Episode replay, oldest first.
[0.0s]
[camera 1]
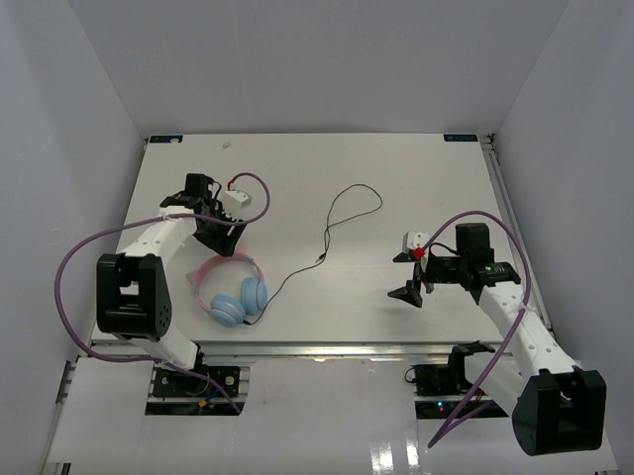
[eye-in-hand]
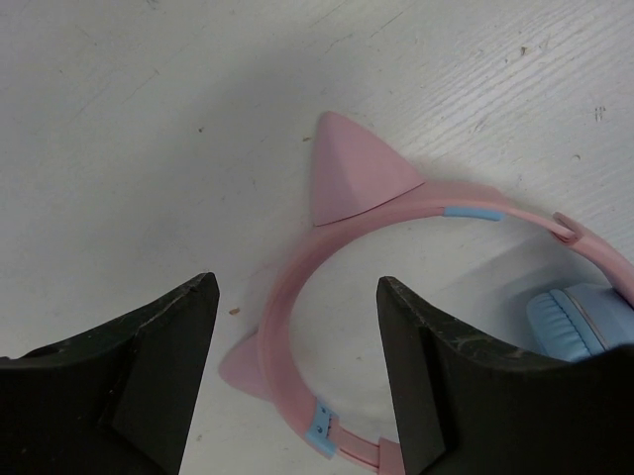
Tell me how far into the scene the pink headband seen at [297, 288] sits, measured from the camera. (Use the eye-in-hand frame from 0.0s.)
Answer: Approximately 7.9 in
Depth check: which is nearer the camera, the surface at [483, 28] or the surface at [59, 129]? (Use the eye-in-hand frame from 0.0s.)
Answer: The surface at [483, 28]
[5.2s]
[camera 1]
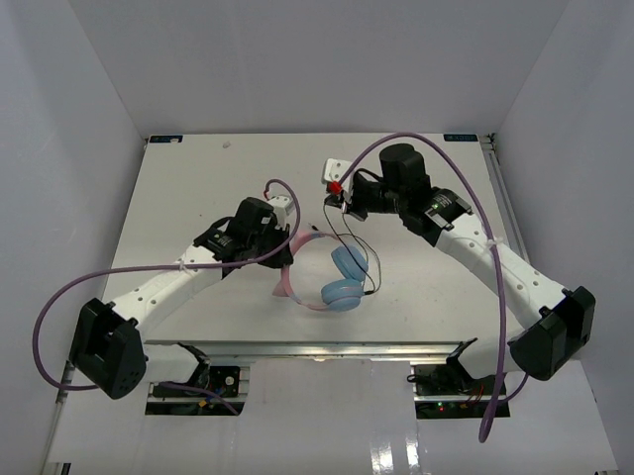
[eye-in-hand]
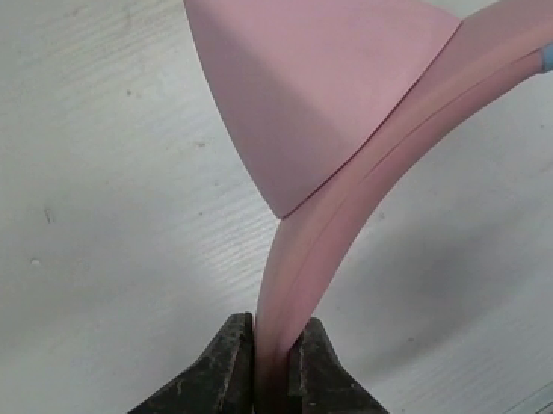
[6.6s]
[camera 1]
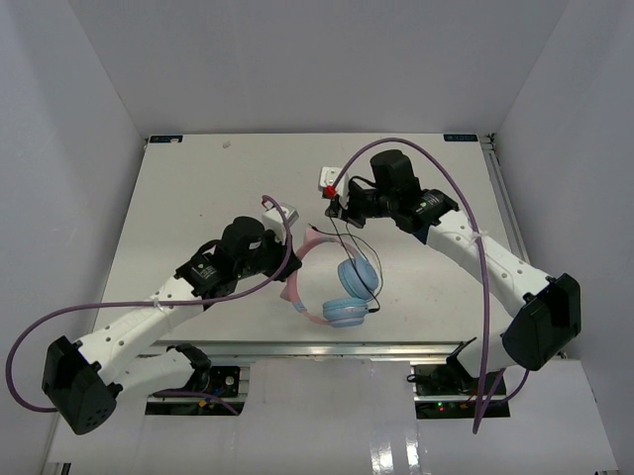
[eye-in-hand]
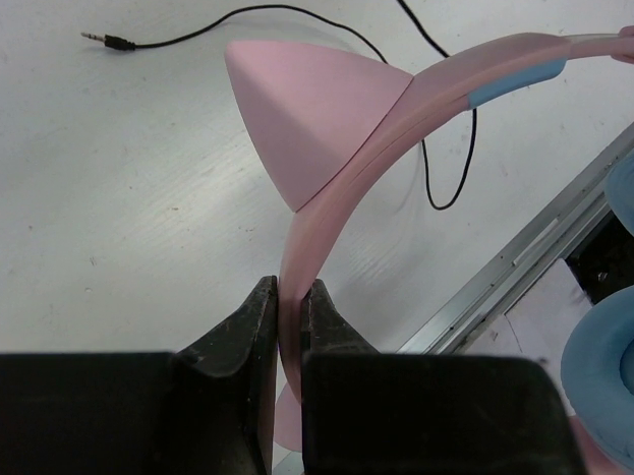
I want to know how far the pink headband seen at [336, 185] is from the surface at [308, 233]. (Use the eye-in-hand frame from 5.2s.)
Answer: Approximately 0.4 in
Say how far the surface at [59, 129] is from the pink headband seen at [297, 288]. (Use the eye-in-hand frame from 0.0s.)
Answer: Approximately 5.3 in
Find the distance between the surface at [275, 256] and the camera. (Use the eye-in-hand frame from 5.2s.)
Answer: Approximately 4.6 in
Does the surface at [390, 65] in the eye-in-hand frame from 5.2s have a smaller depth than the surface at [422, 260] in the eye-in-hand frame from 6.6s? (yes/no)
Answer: Yes
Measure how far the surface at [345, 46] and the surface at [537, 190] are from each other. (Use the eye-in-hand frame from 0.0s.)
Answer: Approximately 4.4 in
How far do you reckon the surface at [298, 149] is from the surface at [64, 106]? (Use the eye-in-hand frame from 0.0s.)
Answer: Approximately 4.2 in
